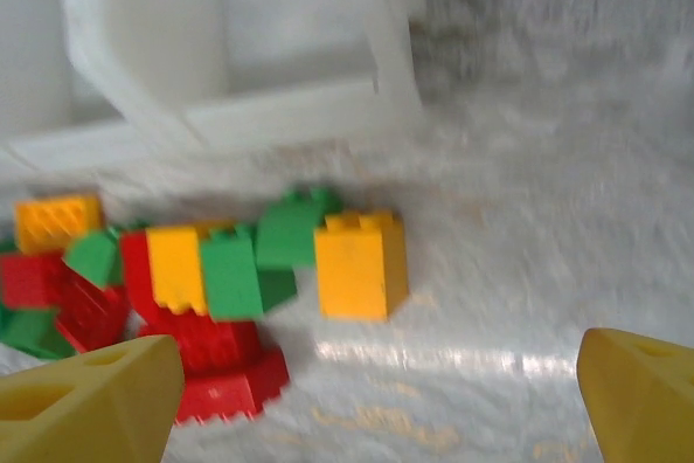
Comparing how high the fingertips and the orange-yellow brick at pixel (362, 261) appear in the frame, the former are lower.
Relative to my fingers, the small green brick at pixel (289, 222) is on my left.
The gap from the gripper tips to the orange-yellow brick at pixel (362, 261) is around 0.098 m.
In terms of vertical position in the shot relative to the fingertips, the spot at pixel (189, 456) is further down.
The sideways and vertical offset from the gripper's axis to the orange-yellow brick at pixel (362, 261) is 0.006 m left and 0.040 m down.
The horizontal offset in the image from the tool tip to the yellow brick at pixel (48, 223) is 0.209 m left.
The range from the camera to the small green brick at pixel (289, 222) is 0.210 m.
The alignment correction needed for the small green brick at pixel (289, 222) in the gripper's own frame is 0.040 m left and 0.034 m down.
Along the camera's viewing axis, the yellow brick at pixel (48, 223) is 0.288 m out.
